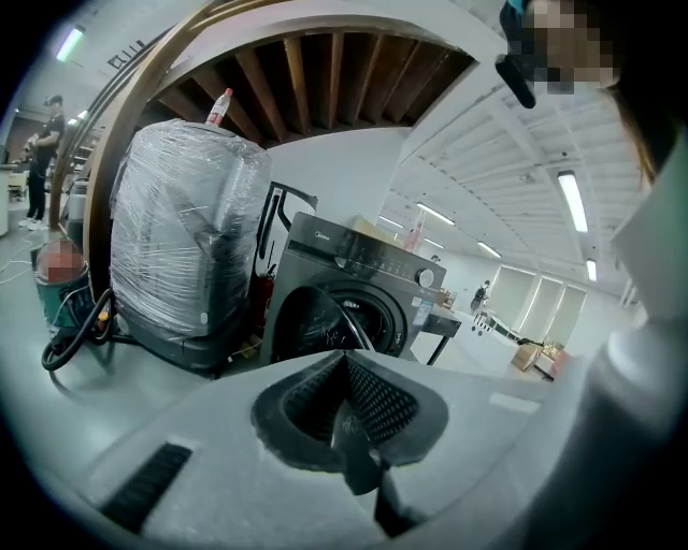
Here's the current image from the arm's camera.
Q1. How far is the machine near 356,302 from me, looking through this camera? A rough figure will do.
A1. 56cm

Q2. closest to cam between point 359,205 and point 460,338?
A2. point 359,205

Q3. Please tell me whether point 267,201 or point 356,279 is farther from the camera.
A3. point 267,201

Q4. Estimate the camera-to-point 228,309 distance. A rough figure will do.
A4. 68cm

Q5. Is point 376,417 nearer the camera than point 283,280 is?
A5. yep

